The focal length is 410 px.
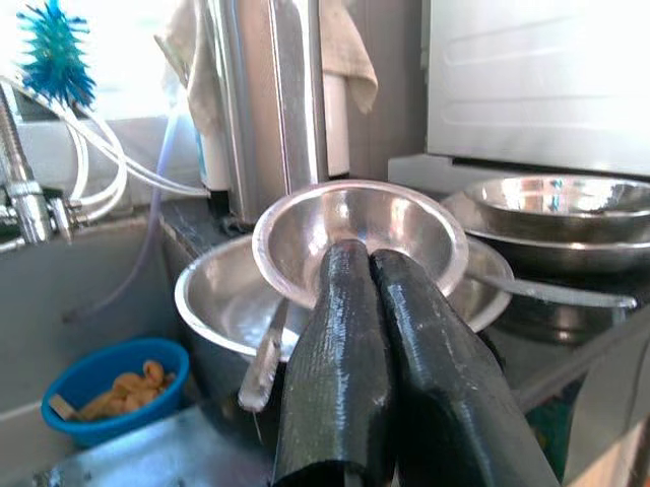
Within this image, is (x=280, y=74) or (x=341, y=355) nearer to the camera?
(x=341, y=355)

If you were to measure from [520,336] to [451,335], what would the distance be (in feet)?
0.611

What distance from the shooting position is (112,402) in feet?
1.656

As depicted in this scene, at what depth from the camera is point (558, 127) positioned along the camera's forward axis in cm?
47.9

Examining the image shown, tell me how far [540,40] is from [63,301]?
2.192 ft

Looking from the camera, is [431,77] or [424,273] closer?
[424,273]

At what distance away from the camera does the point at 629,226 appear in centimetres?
26.8

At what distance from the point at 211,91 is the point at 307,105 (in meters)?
0.128

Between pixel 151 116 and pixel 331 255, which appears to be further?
pixel 151 116

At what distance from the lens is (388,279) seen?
7.9 cm

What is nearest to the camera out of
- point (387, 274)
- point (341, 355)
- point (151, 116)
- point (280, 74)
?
point (341, 355)

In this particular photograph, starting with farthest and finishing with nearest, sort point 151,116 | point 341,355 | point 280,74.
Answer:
point 151,116
point 280,74
point 341,355

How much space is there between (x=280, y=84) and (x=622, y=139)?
365 millimetres

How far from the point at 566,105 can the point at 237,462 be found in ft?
1.656

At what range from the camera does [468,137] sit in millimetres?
583

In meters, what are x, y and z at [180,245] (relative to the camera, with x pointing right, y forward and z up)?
(-0.151, 0.431, -0.007)

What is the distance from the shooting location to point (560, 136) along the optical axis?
48.0 cm

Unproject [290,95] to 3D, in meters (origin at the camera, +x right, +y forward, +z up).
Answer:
(-0.030, 0.397, 0.139)

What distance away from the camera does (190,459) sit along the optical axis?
0.160 m

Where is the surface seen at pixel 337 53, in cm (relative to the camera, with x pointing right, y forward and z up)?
(2.0, 52.6, 24.1)

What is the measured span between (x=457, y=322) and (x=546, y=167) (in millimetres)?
519

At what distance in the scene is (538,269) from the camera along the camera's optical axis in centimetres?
28.8

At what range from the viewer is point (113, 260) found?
0.532m
